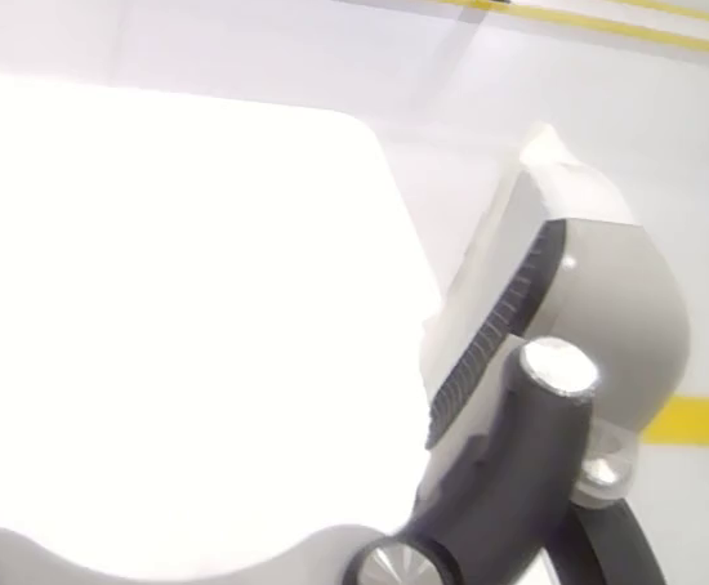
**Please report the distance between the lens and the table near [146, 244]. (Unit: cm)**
34.7 centimetres.

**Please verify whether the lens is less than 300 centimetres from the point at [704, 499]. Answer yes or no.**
Yes.

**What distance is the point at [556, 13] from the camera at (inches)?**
90.1 inches.

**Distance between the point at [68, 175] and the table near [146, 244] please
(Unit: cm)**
7.2 centimetres.

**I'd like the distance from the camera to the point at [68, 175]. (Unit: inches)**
14.0 inches.

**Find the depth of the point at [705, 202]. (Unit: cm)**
184.6 centimetres.

